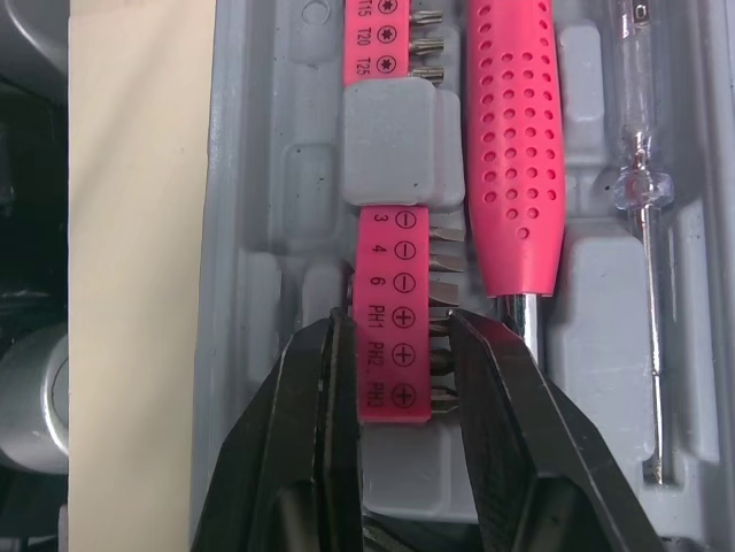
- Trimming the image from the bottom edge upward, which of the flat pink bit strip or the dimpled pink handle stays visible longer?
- the dimpled pink handle
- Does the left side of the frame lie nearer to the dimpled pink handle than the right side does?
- no
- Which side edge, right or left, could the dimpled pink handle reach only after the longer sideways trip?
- left
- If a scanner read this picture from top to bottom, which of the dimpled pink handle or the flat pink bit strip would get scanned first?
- the dimpled pink handle
